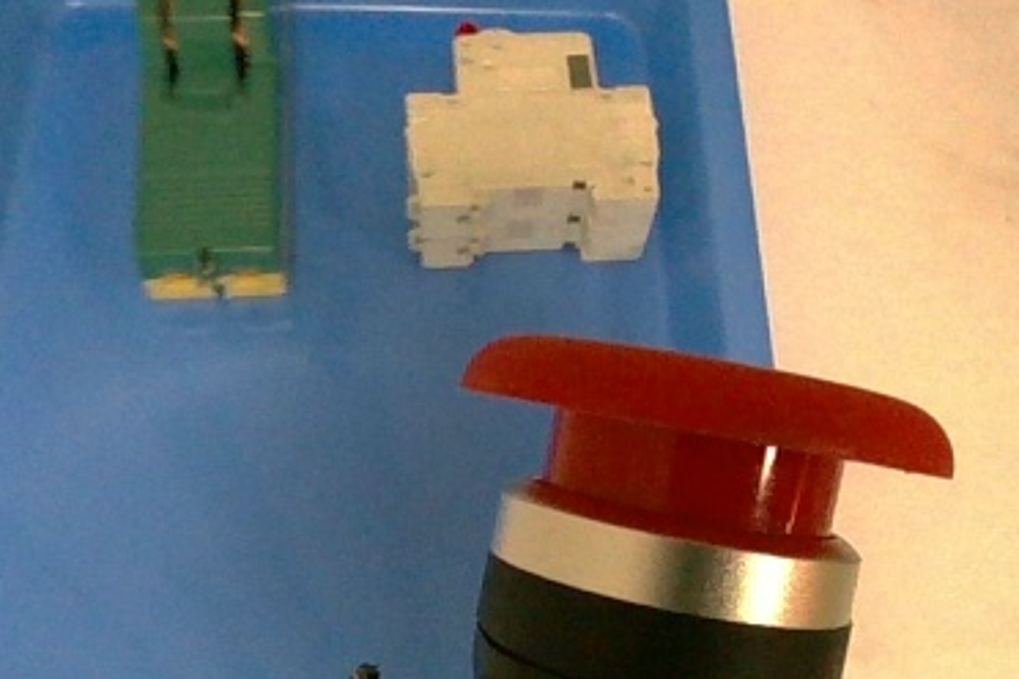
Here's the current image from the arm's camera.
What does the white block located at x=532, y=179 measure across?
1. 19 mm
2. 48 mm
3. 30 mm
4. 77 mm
4
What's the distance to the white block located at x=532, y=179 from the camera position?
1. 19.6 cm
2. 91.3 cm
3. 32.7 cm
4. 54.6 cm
3
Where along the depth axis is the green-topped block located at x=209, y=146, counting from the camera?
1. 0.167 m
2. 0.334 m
2
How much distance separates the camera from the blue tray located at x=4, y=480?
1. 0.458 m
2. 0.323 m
2
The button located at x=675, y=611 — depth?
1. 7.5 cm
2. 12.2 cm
1
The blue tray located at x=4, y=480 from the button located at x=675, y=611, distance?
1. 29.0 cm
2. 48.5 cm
1
